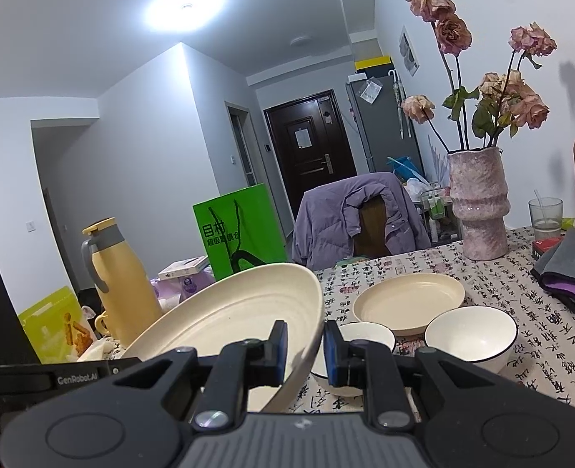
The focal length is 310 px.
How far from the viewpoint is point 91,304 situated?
2.29 metres

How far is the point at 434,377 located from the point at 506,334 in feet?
1.07

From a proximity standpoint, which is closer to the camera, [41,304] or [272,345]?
[272,345]

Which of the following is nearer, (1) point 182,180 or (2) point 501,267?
(2) point 501,267

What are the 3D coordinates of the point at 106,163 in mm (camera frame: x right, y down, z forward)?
(-2246, -905, 3300)

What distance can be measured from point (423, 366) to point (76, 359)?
832 mm

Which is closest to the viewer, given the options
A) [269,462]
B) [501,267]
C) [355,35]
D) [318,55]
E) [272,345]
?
[269,462]

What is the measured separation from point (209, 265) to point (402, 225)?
0.83 meters

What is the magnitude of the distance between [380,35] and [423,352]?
150.03 inches

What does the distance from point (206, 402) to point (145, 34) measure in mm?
3323

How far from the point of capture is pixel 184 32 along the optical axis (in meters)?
2.60

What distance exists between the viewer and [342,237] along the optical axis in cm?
137.0

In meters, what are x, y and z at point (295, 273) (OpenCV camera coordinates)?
(0.005, 0.026, 0.201)

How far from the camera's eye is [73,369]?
138 millimetres

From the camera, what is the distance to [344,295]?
2.165 ft

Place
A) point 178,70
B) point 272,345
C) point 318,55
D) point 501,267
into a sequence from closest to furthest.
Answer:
point 272,345 < point 501,267 < point 178,70 < point 318,55

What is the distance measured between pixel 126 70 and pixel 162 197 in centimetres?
162.8

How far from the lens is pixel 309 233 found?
141.2 cm

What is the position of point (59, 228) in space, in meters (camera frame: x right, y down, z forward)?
(-3.450, -0.154, 3.765)

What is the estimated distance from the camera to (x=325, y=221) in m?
1.39

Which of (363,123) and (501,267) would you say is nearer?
(501,267)

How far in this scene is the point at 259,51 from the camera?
3.77m

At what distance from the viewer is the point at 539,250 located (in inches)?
18.77
